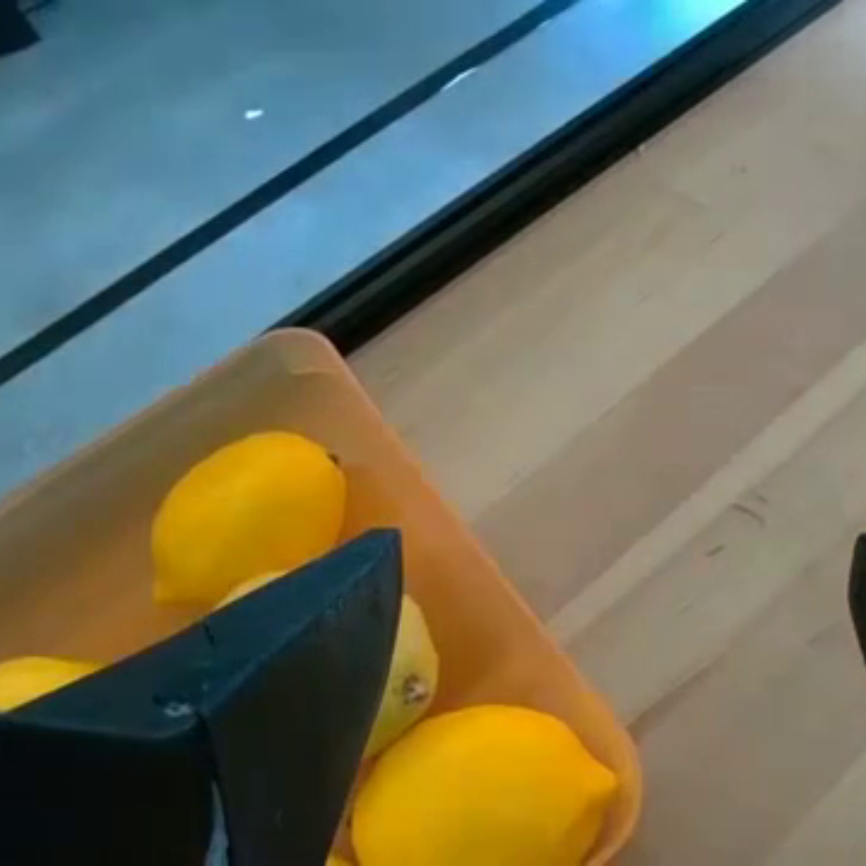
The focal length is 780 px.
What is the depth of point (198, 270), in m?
1.608
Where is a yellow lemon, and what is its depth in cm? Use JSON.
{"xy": [251, 515], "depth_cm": 24.3}
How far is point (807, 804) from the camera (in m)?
0.223
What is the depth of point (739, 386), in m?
0.297
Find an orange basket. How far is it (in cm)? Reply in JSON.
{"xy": [32, 585], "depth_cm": 26.6}
